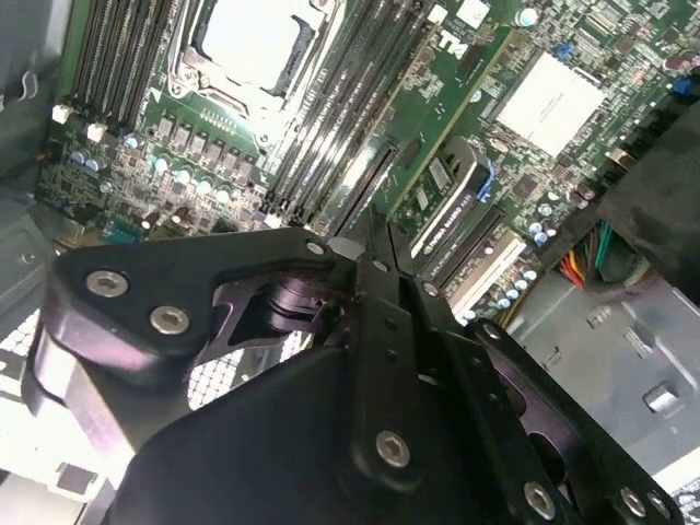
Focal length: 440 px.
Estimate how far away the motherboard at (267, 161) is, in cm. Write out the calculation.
Physical span ≈ 35.7 cm
Edge pixels: (45, 161), (626, 161)
Span in the image = 626 − 45 = 581 px
Depth = focal length × physical span / span in the image = 440 × 35.7 / 581 = 27.0 cm
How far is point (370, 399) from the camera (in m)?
0.072
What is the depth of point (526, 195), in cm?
27.3
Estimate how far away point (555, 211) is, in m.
0.278
